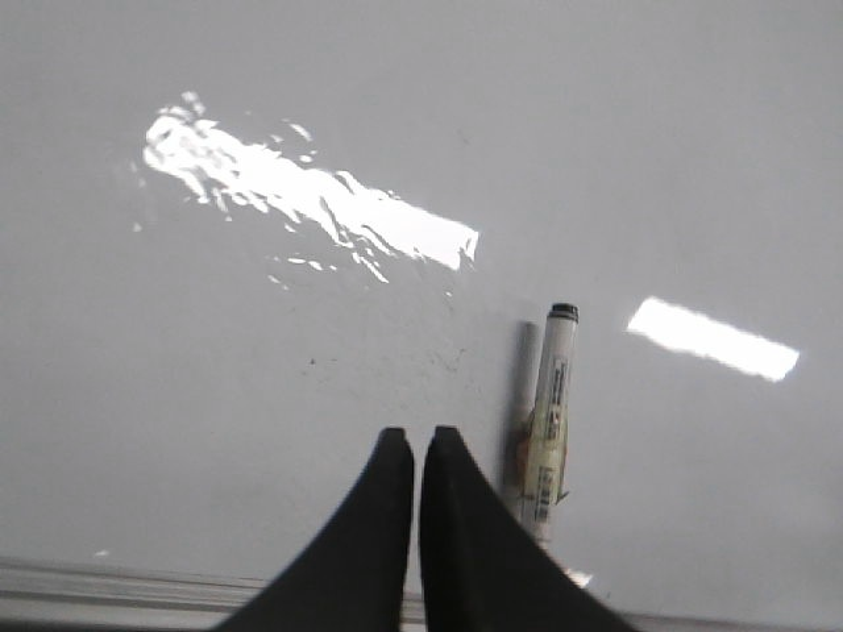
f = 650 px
To center on the marker, the arm must translate right.
The axial distance from the jaws to the marker is 16.2 cm.
